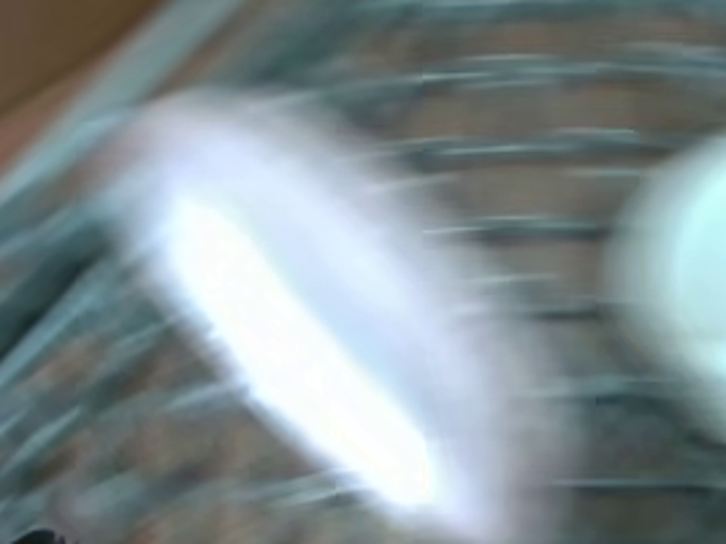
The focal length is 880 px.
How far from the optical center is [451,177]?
1.348 ft

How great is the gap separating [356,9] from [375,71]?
3.3 cm

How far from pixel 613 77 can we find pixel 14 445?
328 mm

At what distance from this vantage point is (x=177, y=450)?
0.406 m

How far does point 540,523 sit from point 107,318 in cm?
22.0

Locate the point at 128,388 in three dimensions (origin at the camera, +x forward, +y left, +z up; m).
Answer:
(0.415, 0.107, -0.054)

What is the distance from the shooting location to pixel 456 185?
41.0cm

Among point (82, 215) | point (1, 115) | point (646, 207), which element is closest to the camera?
point (646, 207)

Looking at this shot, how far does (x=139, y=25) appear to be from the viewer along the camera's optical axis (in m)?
0.454

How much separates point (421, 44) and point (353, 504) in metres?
0.219

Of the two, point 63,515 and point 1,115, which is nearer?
point 63,515

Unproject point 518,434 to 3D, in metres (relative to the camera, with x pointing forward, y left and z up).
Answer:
(0.382, -0.069, -0.071)

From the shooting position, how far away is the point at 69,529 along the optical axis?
15.97 inches

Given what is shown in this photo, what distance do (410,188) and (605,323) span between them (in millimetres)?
109

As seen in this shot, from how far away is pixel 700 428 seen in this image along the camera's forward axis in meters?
0.370

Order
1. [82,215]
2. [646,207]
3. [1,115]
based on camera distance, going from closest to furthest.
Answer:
[646,207]
[82,215]
[1,115]

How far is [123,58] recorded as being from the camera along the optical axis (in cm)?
44.7

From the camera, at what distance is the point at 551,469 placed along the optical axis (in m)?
0.377

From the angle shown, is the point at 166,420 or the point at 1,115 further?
the point at 1,115

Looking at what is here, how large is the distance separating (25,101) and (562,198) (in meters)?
0.277

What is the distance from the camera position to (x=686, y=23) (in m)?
0.412

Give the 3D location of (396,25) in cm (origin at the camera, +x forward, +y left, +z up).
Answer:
(43.1, -1.7, 12.2)

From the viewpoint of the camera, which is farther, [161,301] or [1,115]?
[1,115]
